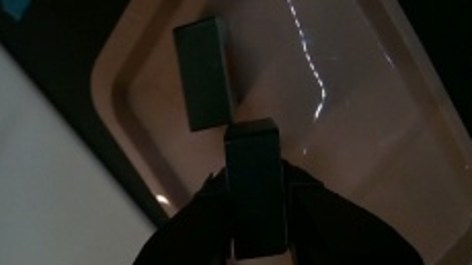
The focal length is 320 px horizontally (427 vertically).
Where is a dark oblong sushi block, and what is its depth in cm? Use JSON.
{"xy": [206, 66], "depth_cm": 14.5}
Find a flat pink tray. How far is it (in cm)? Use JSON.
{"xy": [347, 107], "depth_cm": 18.3}
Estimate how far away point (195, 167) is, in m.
0.194
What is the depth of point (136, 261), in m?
0.078
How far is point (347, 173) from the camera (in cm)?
18.9
